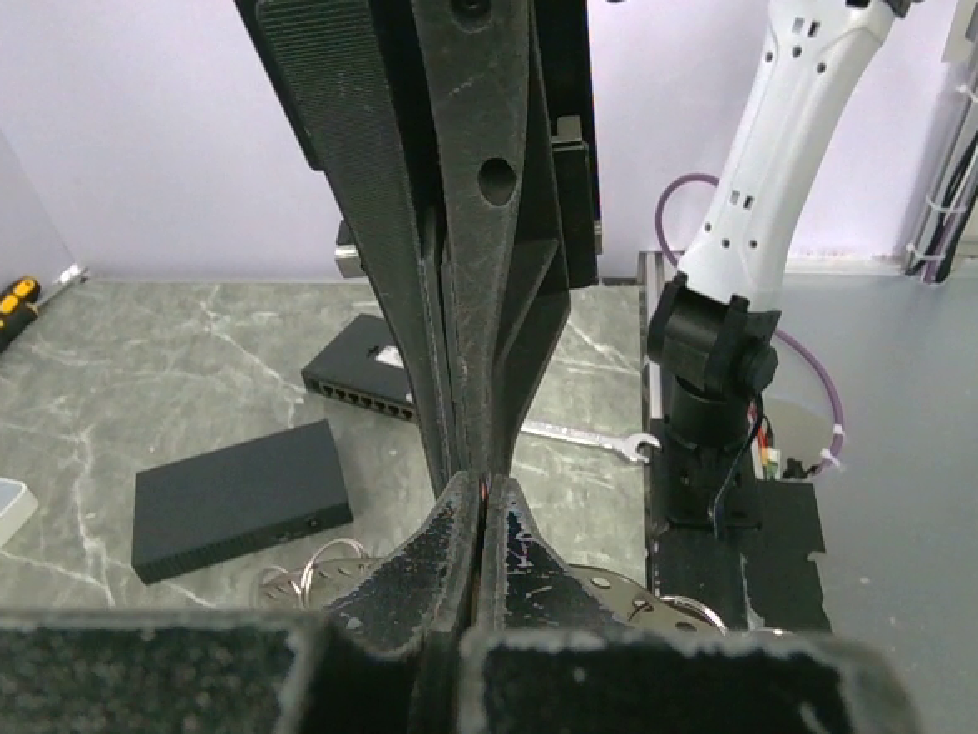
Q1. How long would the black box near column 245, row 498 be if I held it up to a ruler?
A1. About 15.9cm.

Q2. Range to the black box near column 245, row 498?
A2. About 55.4cm.

